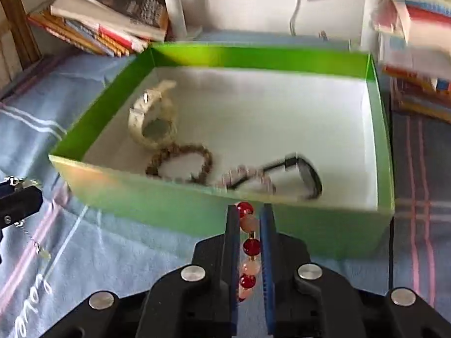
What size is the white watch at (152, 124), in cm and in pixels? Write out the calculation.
Actual size ≈ 6.6 cm
Opposite edges: (152, 87), (152, 149)
Apparent size = 149 − 87 = 62 px
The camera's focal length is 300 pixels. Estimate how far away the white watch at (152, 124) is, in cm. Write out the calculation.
Distance from the camera = focal length × actual size / apparent size = 300 × 6.6 / 62 = 31.9 cm
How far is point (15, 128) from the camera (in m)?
0.385
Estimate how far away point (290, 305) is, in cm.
6.9
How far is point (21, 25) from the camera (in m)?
0.457
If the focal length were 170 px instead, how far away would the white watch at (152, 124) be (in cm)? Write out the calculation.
Distance from the camera = focal length × actual size / apparent size = 170 × 6.6 / 62 = 18.1 cm
